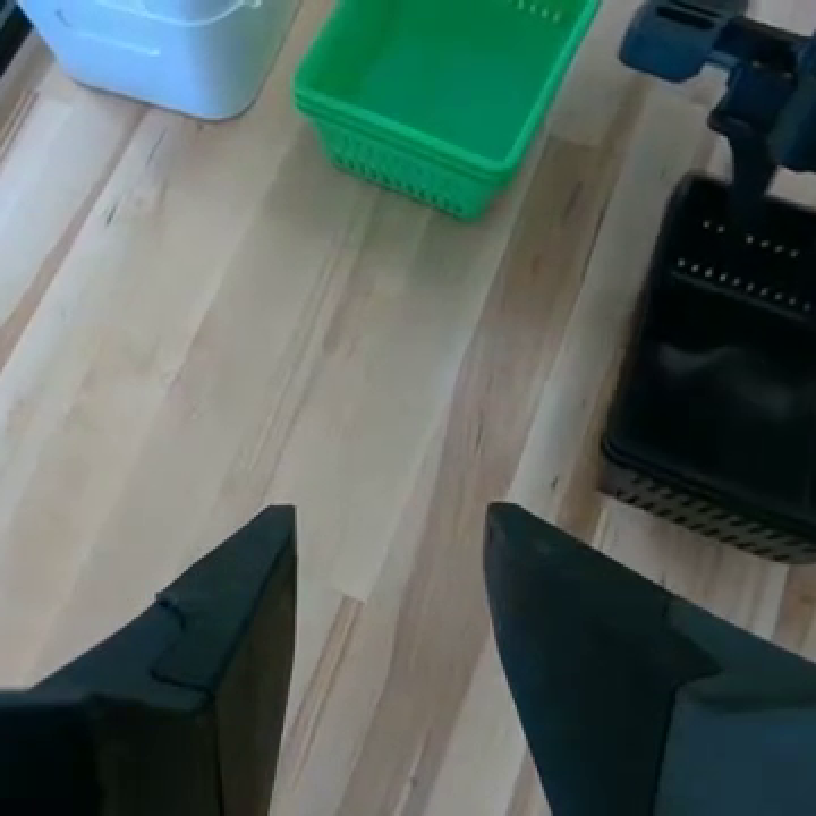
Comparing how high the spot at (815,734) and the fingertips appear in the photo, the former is lower.
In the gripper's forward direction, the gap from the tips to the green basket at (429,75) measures 0.37 meters.
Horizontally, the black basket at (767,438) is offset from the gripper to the right.
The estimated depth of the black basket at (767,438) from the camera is 0.35 meters.
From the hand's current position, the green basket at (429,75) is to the right.
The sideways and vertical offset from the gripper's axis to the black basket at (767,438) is 0.20 meters right and 0.08 meters down.
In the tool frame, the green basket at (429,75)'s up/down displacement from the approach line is 0.09 meters up.
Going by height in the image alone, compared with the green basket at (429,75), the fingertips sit lower.
